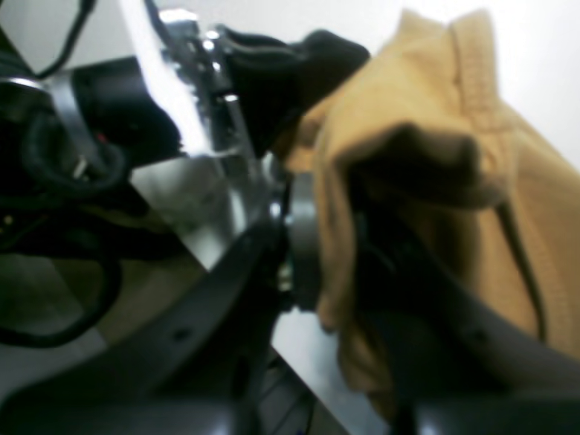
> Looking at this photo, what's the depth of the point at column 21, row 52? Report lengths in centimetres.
38.5 cm from the camera.
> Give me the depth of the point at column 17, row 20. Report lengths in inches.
15.1 in, roughly.
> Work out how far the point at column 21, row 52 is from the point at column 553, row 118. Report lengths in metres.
About 0.502 m, straight-line.
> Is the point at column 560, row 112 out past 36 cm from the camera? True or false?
false
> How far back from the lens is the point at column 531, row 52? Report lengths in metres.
Looks like 0.181 m.
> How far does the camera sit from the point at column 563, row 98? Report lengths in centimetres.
I'd say 17.5 cm.
